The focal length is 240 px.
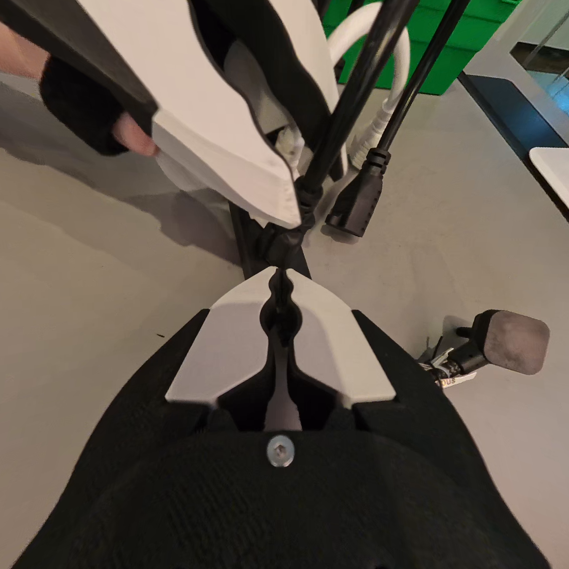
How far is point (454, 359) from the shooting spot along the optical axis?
149mm

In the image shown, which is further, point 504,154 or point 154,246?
point 504,154

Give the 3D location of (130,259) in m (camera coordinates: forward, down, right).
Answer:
(0.163, -0.017, -0.105)

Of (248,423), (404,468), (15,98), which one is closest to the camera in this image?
(404,468)

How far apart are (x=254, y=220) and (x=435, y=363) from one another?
151mm

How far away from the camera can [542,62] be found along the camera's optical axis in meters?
2.494

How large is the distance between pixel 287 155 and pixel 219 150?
55 millimetres

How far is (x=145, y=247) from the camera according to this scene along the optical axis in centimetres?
16.8

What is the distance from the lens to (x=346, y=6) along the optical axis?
227 millimetres

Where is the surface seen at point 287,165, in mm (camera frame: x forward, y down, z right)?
(82, -41, 1)

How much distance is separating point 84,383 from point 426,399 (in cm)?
16.4

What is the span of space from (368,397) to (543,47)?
4429mm

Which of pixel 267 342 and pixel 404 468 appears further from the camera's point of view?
pixel 267 342

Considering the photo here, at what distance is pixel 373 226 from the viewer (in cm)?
21.4

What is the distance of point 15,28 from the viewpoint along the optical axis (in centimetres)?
5.4

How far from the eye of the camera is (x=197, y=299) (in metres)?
0.160

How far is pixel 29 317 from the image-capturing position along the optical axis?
5.45 inches

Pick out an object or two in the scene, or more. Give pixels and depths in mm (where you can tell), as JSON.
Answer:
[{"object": "black power strip", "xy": [246, 246], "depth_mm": 158}, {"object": "plug", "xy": [305, 200]}, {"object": "loose black connector", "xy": [353, 203], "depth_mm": 178}]
